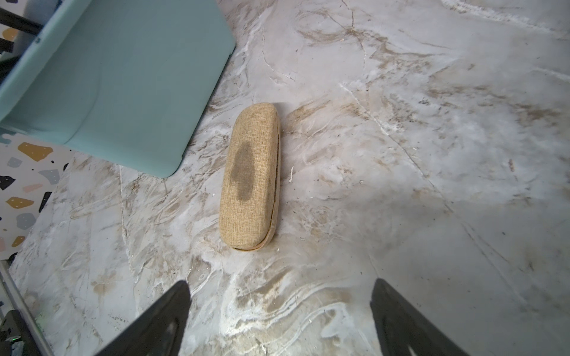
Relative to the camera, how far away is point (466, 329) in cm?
13.1

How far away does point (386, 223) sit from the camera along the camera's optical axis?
170 mm

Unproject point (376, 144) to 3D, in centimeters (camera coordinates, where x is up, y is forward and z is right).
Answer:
(2.9, 19.6, 9.4)

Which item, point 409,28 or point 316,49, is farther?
point 316,49

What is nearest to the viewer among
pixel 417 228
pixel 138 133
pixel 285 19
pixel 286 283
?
pixel 417 228

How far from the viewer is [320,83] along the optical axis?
0.823 feet

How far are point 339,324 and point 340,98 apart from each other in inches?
8.21

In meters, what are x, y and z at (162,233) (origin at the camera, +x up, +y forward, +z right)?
(-0.074, 0.277, -0.164)

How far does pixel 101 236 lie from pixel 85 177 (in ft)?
0.603

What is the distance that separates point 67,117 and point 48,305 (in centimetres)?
34.4

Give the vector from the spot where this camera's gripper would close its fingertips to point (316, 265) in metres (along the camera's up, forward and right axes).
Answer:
(-0.025, 0.086, 0.032)

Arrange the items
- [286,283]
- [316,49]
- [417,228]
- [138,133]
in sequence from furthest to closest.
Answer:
[316,49]
[138,133]
[286,283]
[417,228]

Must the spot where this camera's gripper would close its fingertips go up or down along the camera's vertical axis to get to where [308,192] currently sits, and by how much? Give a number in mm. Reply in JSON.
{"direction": "up", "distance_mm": 35}

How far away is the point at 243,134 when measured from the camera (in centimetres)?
22.9

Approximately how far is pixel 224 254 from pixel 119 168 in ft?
1.019

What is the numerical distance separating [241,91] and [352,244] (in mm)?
257

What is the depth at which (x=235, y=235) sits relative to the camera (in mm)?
194

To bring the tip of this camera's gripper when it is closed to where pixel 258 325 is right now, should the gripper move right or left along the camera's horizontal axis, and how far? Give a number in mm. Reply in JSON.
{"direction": "left", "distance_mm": 21}

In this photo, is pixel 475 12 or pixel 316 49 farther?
pixel 316 49

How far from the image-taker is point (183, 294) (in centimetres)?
9.0

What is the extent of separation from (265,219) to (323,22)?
0.273 metres

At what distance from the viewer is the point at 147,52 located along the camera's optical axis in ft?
0.774

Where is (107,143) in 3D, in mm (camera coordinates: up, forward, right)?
(35, 226, -196)

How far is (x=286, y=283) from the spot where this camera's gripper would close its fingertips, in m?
0.102

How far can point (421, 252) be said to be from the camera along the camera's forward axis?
0.154 metres

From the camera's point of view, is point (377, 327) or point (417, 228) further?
point (417, 228)

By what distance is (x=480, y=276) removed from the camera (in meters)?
0.136
